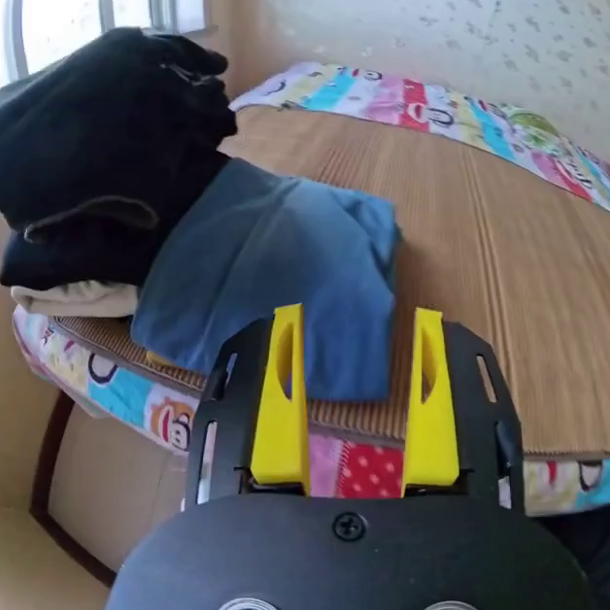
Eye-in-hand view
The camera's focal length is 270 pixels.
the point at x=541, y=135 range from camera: 28 in
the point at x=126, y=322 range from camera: 12 in
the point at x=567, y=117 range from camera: 29 in
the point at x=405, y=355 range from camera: 11 in
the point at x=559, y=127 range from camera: 32 in
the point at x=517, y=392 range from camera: 9 in
